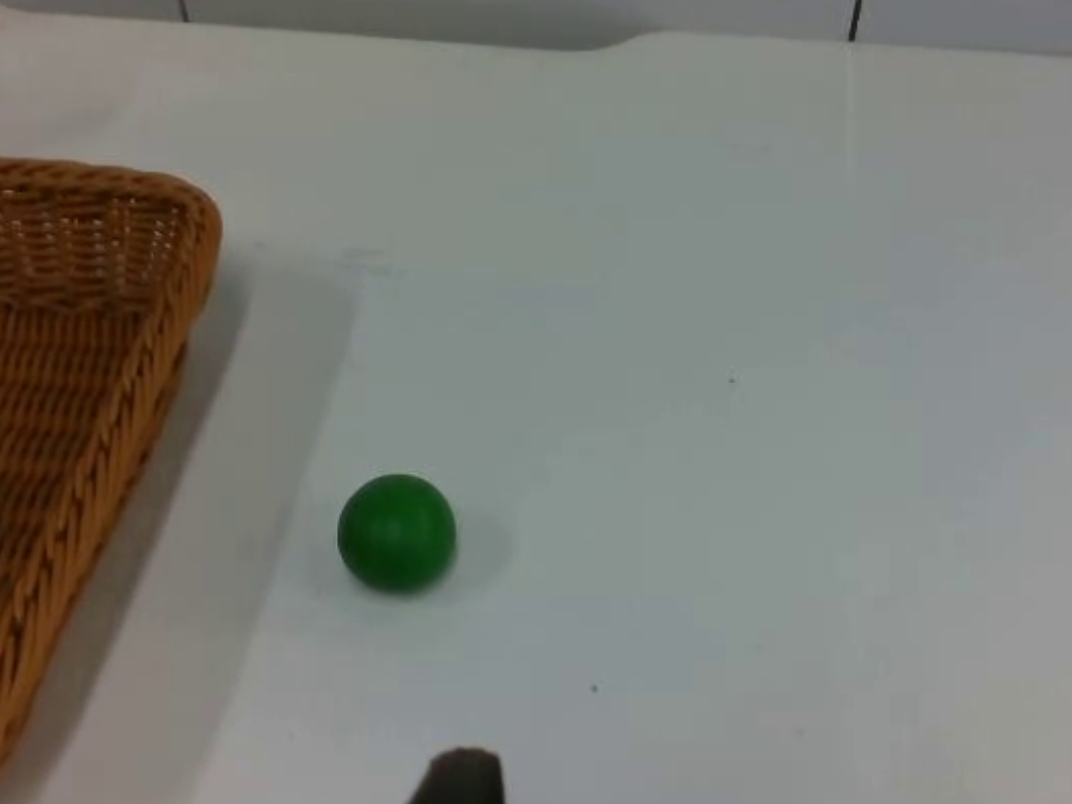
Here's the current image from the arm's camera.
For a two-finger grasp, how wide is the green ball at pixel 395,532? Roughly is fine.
4 cm
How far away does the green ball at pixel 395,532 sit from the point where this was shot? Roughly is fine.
45 cm
